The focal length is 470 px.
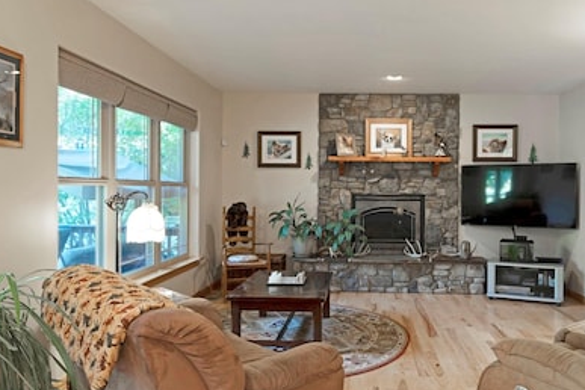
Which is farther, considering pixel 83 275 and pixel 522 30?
pixel 522 30

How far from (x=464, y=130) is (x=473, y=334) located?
2.81 m

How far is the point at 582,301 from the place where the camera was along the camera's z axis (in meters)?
4.91

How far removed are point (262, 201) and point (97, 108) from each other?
2.72m

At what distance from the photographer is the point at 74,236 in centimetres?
349

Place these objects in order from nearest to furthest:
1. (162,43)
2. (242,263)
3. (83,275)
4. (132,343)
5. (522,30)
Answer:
1. (132,343)
2. (83,275)
3. (522,30)
4. (162,43)
5. (242,263)

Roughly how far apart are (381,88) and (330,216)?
5.63 feet

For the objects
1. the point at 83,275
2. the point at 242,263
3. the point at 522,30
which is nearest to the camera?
the point at 83,275

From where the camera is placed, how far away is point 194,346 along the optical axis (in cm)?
156

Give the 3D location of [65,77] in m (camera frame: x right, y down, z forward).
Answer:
(-1.34, -0.70, 2.97)

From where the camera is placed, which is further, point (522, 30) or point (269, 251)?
point (269, 251)

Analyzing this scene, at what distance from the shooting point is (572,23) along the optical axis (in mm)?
3140

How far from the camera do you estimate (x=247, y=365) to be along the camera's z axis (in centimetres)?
187

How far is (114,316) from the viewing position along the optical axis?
1586 millimetres

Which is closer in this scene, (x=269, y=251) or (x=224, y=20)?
(x=224, y=20)

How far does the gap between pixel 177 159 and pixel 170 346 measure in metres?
3.80

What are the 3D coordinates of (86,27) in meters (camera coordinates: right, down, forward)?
(-1.29, -1.07, 3.15)

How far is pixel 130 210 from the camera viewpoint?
4066 mm

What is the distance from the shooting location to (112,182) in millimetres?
3828

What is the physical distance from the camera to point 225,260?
17.4ft

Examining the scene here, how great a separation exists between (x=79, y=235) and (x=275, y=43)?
207 cm

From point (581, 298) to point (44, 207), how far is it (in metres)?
5.18

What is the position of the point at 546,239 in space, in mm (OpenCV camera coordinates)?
(3133, 550, 5514)
